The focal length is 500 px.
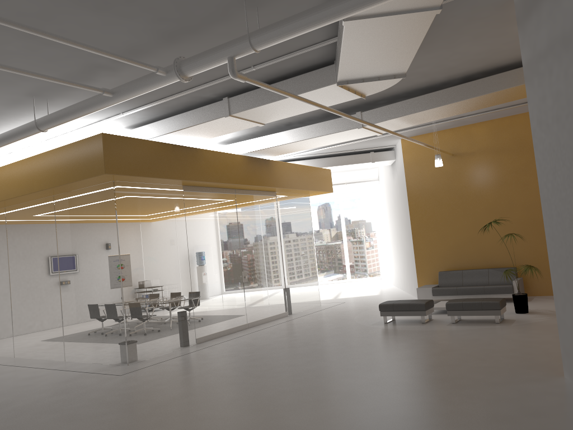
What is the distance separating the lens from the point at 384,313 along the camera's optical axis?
10382 mm

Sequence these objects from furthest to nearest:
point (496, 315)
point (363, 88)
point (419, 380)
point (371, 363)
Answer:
point (496, 315) → point (363, 88) → point (371, 363) → point (419, 380)

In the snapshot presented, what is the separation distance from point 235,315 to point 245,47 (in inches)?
283

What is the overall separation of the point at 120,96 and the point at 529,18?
508cm

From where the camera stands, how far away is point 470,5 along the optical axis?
609 cm

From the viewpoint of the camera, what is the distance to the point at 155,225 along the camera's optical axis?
9613 millimetres

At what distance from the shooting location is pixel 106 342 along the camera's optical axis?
29.6ft

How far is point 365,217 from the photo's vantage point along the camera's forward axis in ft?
72.0

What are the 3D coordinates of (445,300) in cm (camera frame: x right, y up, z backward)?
(415, -223, -1298)

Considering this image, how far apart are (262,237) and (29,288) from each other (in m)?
5.29

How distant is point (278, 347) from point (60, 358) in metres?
4.44

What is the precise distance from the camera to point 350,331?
9.85m

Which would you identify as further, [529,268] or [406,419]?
[529,268]

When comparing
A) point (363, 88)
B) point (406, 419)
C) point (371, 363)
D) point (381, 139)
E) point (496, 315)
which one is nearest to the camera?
point (406, 419)

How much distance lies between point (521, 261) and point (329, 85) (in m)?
7.76

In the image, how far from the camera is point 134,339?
350 inches

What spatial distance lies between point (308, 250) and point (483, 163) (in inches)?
207

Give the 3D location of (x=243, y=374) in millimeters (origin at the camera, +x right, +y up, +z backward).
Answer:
(-636, -2334, -7276)

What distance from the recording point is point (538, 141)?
18.7ft

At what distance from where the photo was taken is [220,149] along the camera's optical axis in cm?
1191

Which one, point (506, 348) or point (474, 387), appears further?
point (506, 348)

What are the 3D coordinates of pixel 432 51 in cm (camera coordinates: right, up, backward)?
(220, 247, -748)

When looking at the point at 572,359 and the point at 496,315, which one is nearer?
the point at 572,359
